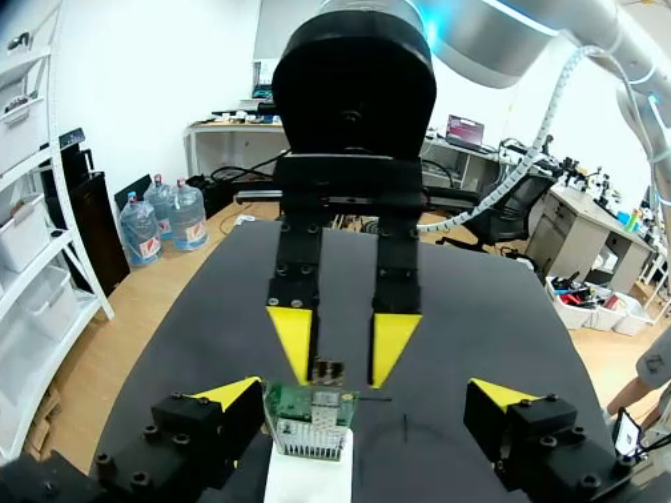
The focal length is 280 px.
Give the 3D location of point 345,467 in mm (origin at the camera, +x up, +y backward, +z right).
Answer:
(-204, -208, 4)

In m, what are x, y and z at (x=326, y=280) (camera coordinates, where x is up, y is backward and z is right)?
(-0.047, -0.458, -0.014)

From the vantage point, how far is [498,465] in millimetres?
58

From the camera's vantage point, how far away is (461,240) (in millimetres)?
2217

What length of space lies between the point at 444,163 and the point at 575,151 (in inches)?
63.49

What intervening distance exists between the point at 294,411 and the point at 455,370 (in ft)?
0.826

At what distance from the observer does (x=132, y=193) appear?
1500 mm

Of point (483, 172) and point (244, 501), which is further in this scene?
point (483, 172)

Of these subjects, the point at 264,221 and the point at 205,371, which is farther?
the point at 264,221

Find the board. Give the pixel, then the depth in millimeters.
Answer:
(312, 431), 166 millimeters

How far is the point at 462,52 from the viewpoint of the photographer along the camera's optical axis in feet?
0.570

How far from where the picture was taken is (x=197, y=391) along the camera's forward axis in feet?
0.877

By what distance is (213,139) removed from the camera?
107.55 inches

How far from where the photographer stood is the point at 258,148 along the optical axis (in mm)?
3044

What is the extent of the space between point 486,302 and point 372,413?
297 millimetres

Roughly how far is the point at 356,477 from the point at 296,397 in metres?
0.150

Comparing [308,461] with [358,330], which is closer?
[308,461]

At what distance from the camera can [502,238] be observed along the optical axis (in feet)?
4.932
